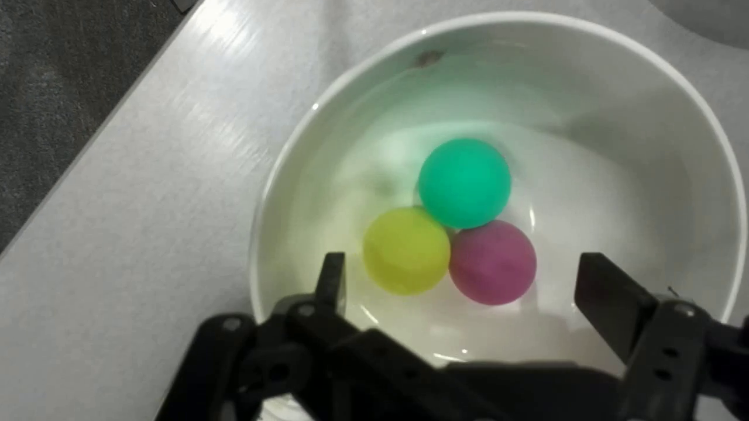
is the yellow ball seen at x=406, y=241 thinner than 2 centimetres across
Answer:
no
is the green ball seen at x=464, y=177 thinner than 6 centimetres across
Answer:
yes
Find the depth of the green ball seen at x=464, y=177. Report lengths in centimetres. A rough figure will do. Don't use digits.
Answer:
seventeen centimetres
